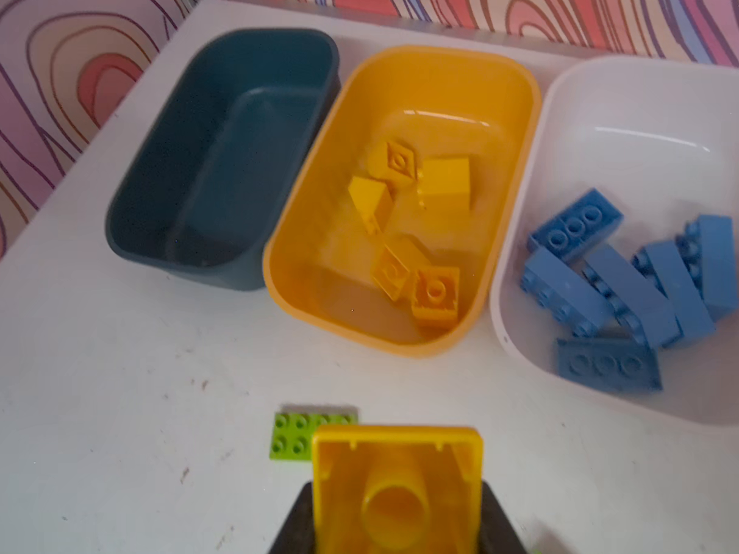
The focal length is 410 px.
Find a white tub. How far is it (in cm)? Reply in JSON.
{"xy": [687, 140], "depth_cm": 33.5}
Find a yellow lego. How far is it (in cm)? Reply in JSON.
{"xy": [394, 478], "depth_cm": 7.5}
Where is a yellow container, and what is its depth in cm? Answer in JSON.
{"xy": [452, 104], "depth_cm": 38.7}
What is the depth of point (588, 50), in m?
0.426
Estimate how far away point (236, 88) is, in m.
0.451
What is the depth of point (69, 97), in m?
0.517
